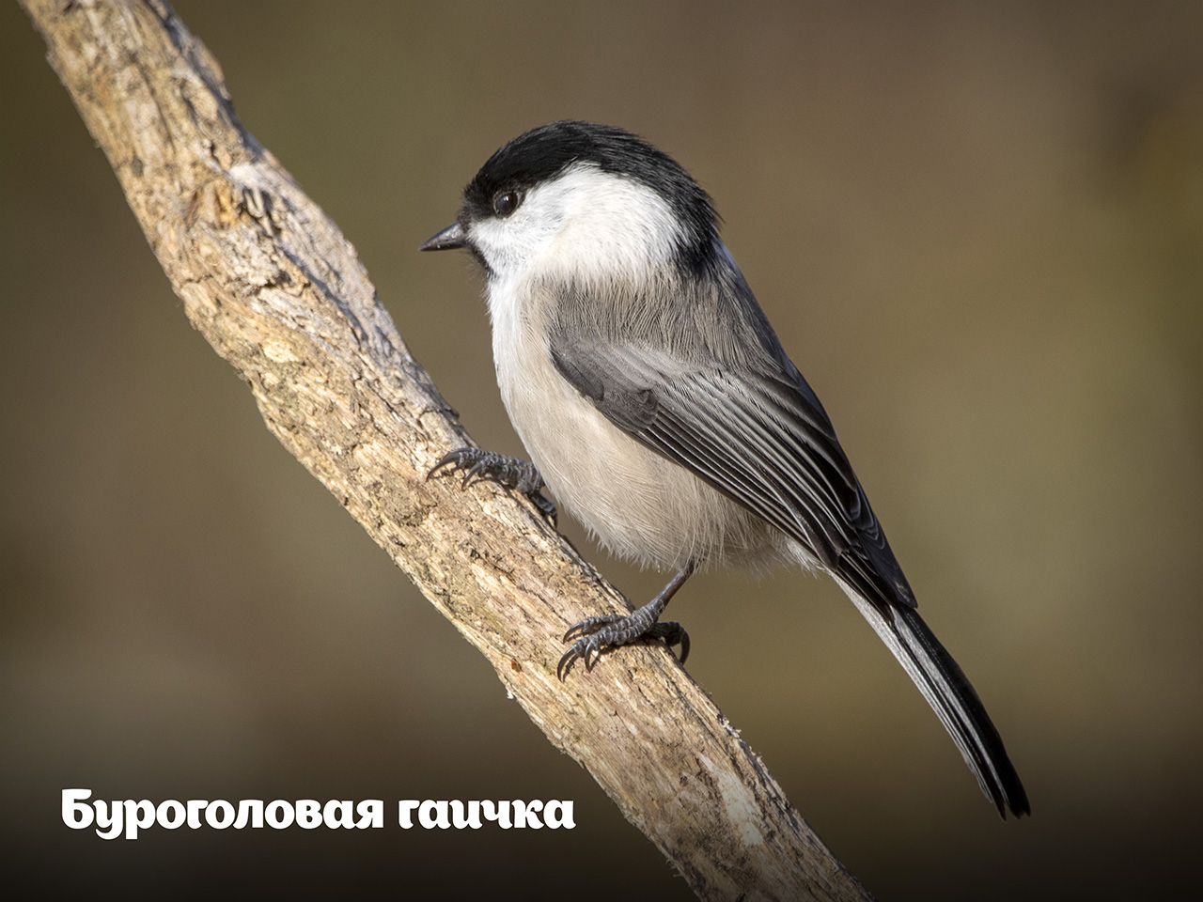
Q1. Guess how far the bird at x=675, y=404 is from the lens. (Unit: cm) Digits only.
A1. 16.7

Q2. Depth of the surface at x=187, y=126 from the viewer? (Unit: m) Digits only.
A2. 0.163

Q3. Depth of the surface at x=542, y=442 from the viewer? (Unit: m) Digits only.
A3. 0.172

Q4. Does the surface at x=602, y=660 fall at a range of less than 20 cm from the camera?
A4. Yes.

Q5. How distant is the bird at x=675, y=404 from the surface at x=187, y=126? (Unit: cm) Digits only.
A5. 7.2

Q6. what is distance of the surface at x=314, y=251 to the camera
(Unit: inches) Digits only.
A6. 6.7

